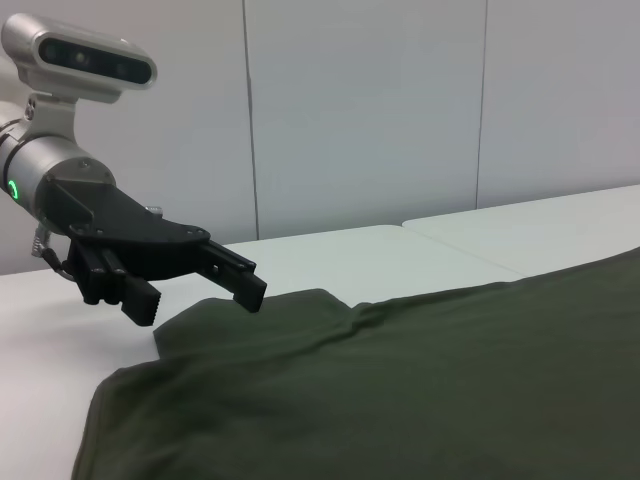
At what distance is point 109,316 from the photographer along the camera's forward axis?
594 millimetres

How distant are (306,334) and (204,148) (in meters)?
0.412

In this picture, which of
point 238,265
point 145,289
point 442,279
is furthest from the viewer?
point 442,279

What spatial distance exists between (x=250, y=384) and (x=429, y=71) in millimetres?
646

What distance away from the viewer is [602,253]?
74.2cm

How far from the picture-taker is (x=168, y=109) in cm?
81.5

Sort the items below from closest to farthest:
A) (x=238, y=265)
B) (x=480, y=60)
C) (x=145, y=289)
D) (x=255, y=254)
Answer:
(x=145, y=289)
(x=238, y=265)
(x=255, y=254)
(x=480, y=60)

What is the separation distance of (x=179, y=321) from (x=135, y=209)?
6.30 inches

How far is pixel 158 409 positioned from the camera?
0.418m

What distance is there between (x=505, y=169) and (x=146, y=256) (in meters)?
0.770

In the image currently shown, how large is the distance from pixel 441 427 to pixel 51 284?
49.3 centimetres

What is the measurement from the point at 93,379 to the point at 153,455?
0.130 metres

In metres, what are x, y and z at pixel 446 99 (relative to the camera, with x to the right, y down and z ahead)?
(0.190, -0.225, 0.956)

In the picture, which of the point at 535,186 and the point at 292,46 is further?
the point at 535,186

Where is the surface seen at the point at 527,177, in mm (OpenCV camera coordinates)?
(347, -112, 1050)

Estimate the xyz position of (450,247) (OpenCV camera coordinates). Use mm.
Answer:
(162, 7, 789)

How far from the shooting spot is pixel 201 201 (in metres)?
0.862

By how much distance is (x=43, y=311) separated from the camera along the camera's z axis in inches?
24.12

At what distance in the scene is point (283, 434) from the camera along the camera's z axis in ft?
1.262

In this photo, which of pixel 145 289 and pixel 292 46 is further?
pixel 292 46

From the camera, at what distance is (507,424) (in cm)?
39.2

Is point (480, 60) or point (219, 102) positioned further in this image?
point (480, 60)

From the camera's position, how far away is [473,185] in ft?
3.336
